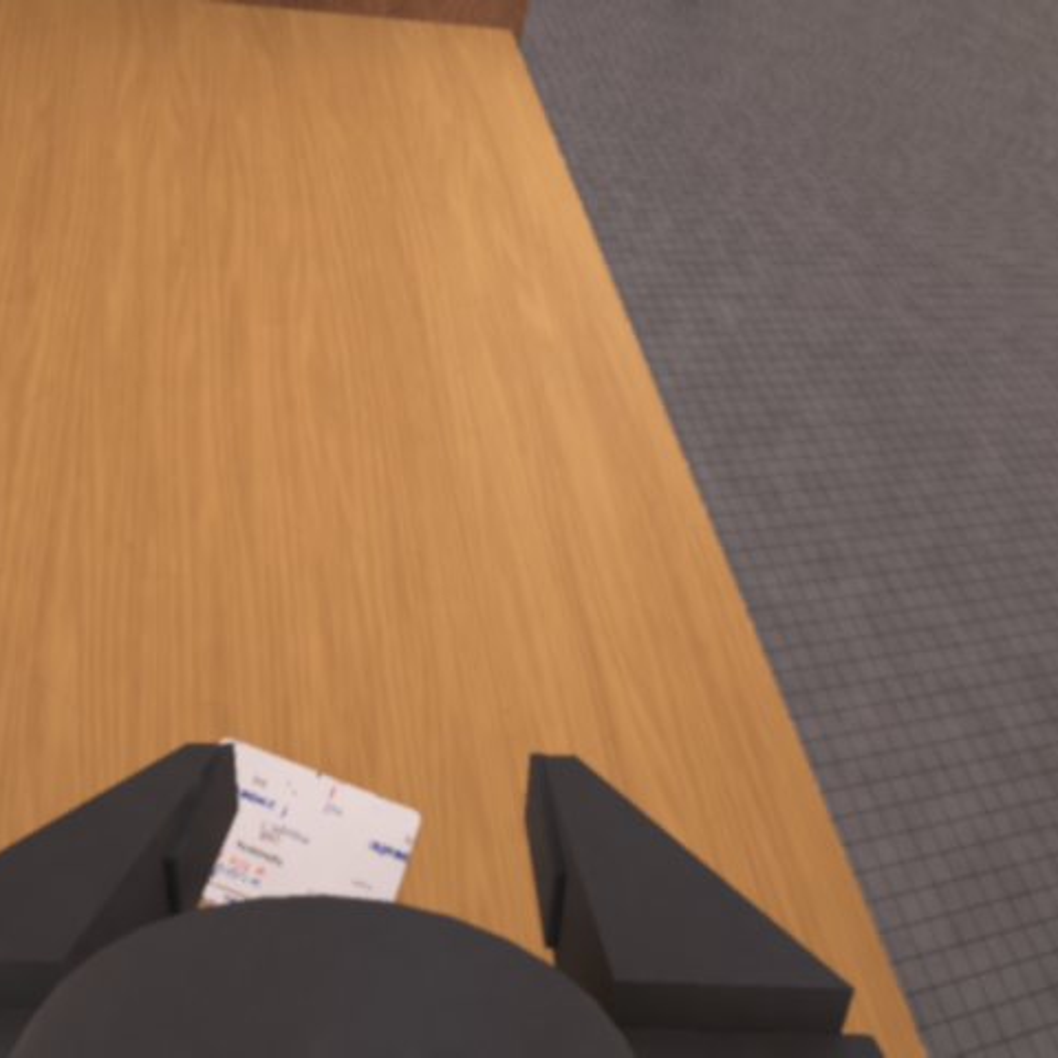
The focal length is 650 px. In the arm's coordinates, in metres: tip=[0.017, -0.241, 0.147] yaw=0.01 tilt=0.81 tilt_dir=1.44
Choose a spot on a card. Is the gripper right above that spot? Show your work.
Card: pixel (309, 836)
Where the gripper would land if lowered vertically: (352, 825)
Gap right in the picture ≈ -0.015 m
Gap up in the picture ≈ -0.004 m
Picture right, in the arm's axes = (cos(yaw), sin(yaw)) = (cos(0.01), sin(0.01)) = (1.000, 0.010)
Picture up, in the arm's axes = (-sin(yaw), cos(yaw)) = (-0.010, 1.000)
Move = gap right × picture right + gap up × picture up = -0.015 × (1.000, 0.010) + (-0.004) × (-0.010, 1.000) = (-0.015, -0.004) m
Goal = tip + move = (0.017, -0.241) + (-0.015, -0.004) = (0.002, -0.245) m
Distance to move = √((-0.015)² + (-0.004)²) = 0.016 m
Lined up (within 0.02 m)? 0.016 < 0.02, so yes
